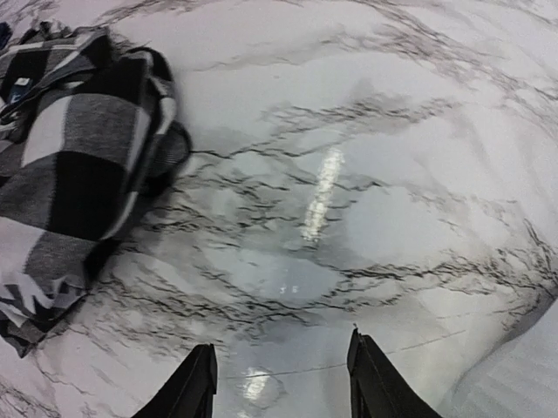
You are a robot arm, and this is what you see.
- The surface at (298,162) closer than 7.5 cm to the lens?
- no
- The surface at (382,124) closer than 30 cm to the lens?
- yes
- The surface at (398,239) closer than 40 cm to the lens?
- yes
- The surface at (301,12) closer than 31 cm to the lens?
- yes
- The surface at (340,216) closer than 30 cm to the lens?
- yes
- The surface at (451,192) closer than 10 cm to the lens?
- no
